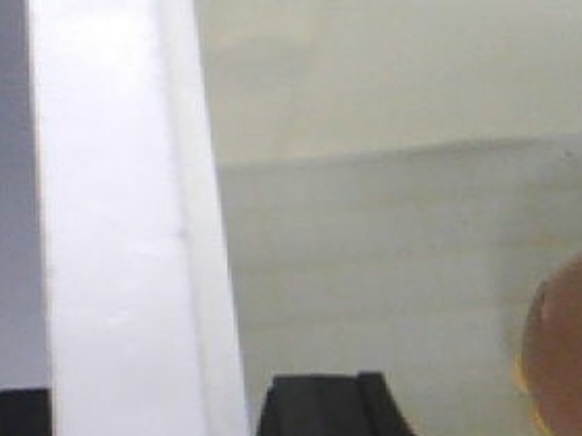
Q: How far away from the viewer does the spot at (234, 399) sit (centimetres)?
A: 9.7 centimetres.
Q: The spot at (338, 366) vs the spot at (78, 161): is the first one nearer the camera?
A: Nope.
Q: Estimate the distance that separates the spot at (78, 161) and the spot at (547, 13). Use centimetres.
A: 21.9 centimetres.
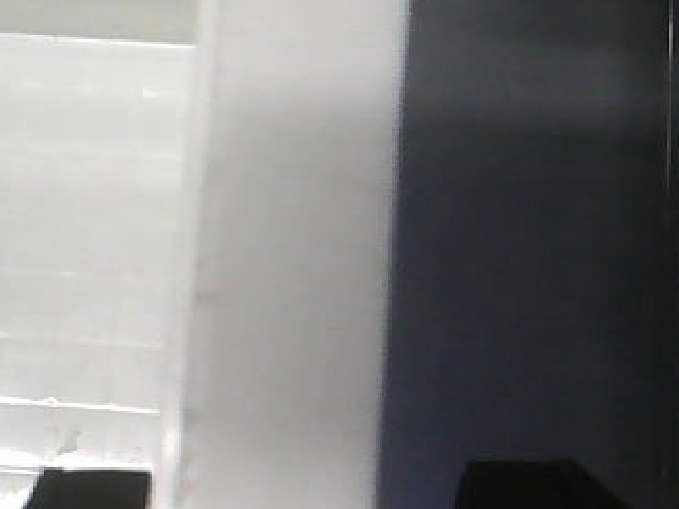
Q: How far away from the viewer does the spot at (345, 505) sit (centimetres)?
A: 10.1 centimetres.
Q: The spot at (391, 123) vs the spot at (538, 185): is the first one nearer the camera?
A: Yep.
Q: Estimate the distance that separates the spot at (202, 310) and the spot at (391, 123). Use centimetres.
A: 2.8 centimetres.
